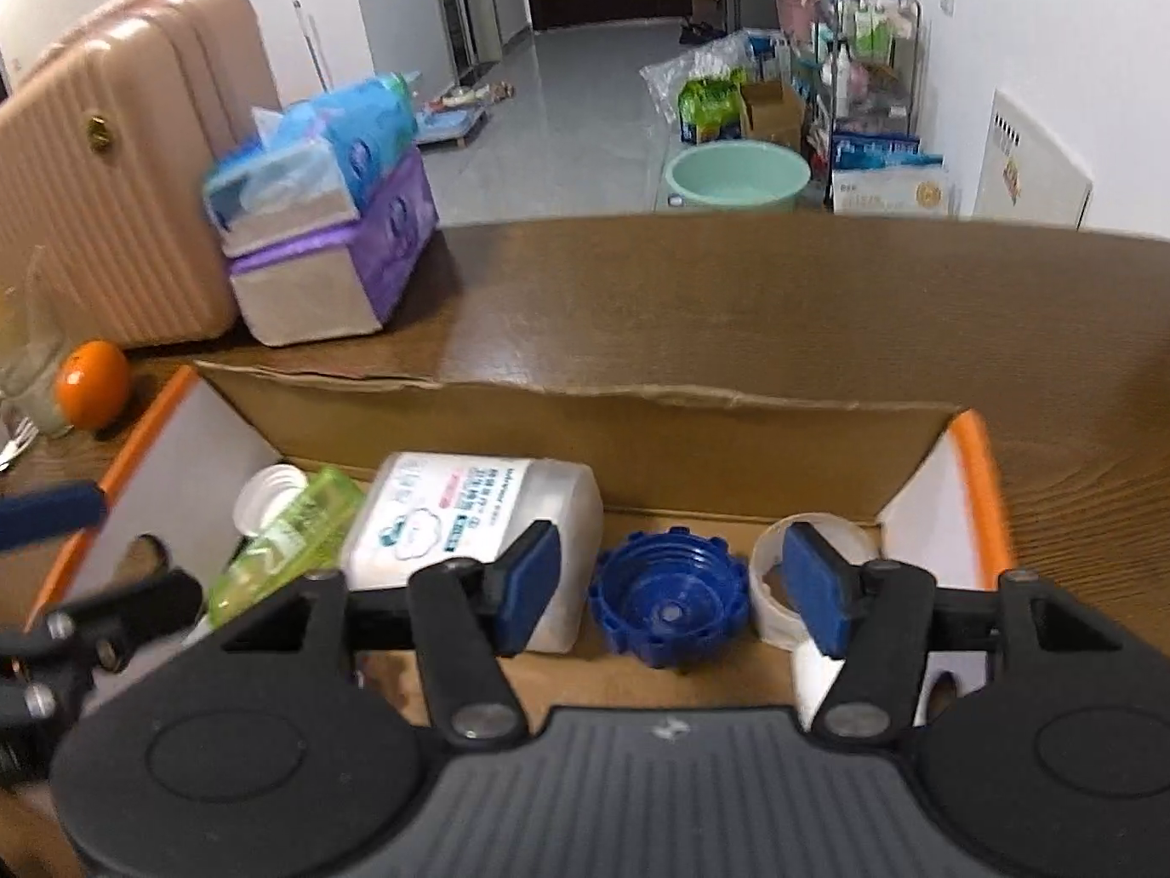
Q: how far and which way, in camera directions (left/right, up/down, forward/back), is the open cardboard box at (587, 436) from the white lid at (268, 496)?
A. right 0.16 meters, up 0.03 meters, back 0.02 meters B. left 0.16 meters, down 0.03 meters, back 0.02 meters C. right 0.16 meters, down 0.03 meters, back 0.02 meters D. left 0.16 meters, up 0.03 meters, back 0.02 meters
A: A
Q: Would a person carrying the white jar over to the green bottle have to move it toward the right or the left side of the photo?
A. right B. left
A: B
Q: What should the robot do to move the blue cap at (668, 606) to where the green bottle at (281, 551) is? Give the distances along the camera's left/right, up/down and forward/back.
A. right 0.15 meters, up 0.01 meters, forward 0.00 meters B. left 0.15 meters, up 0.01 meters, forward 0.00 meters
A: B
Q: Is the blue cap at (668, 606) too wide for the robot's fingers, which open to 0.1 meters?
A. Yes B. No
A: B
